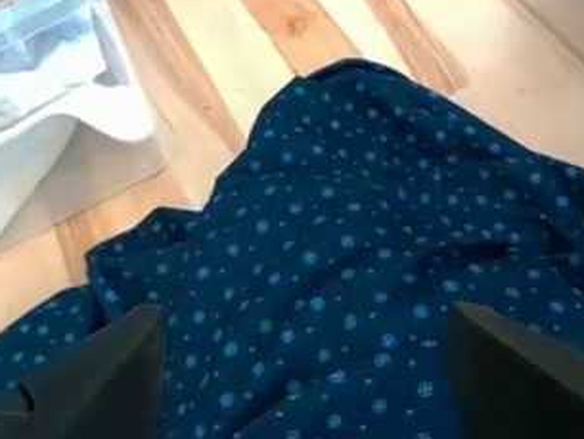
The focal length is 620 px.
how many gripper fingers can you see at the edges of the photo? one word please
two
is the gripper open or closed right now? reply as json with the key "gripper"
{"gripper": "open"}
Between the shirt near x=370, y=282 and the spot at x=92, y=154, how much farther out is the latter? Answer in a sentence.
From the camera, the spot at x=92, y=154 is more distant than the shirt near x=370, y=282 by 4.0 inches.
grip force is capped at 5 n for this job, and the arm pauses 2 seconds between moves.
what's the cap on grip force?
5 n
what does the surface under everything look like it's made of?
wood, or wood-look boards
